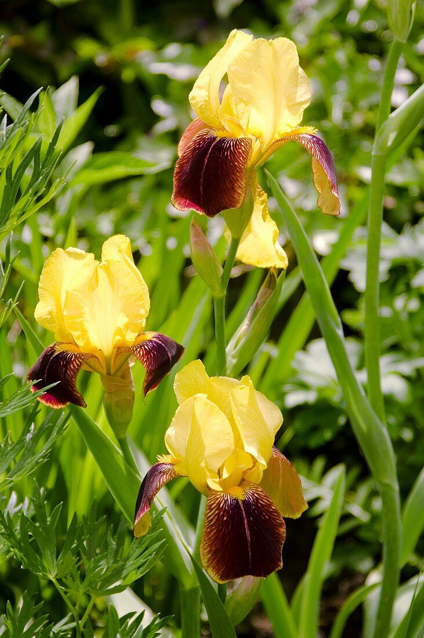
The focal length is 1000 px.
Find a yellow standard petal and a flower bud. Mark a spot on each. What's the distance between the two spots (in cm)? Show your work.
Yellow standard petal: at (108, 305), depth ≈ 54.0 cm
Flower bud: at (254, 324), depth ≈ 59.2 cm
Difference in the image plane ≈ 8.2 cm
Depth difference = 59.2 - 54.0 = 5.2 cm
Straight-line distance = √(difference in the image plane² + depth difference²) = √(8.2² + 5.2²) = 9.7 cm
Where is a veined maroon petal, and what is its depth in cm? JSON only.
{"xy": [241, 535], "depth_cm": 49.3}
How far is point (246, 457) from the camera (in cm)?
51.5
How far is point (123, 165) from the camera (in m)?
0.858
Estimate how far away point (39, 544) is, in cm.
51.2
